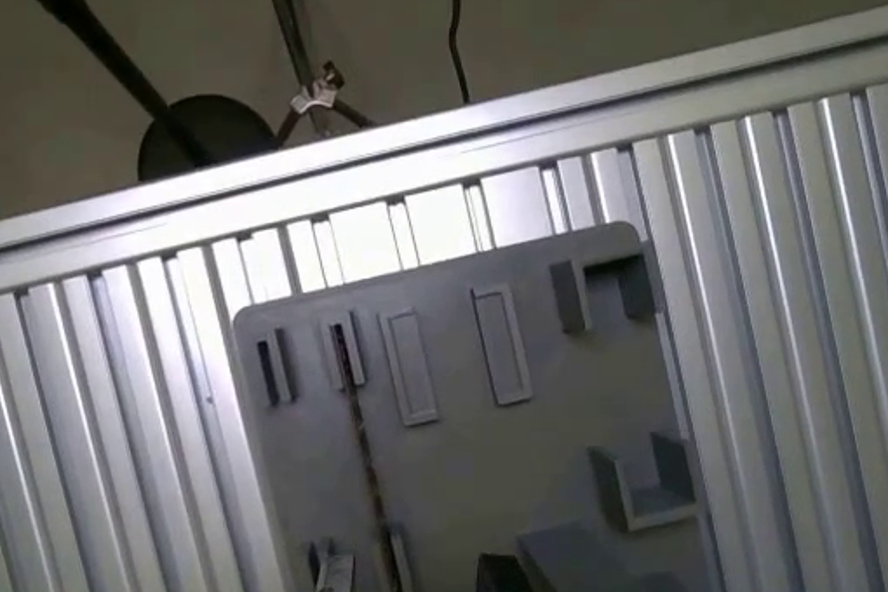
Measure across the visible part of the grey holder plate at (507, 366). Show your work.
True span ≈ 20.6 cm
Edges: (276, 516), (675, 423)
Span in the image = √((675 − 276)² + (516 − 423)²) = 410 px
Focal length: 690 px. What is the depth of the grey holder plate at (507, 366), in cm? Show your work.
Distance from the camera = focal length × true span ÷ span in the image = 690 × 20.6 ÷ 410 = 34.7 cm
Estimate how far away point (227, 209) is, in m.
0.35
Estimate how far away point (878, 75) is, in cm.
34.1
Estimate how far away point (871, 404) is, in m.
0.35
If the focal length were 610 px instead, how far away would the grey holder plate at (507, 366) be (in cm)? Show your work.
Distance from the camera = focal length × true span ÷ span in the image = 610 × 20.6 ÷ 410 = 30.6 cm
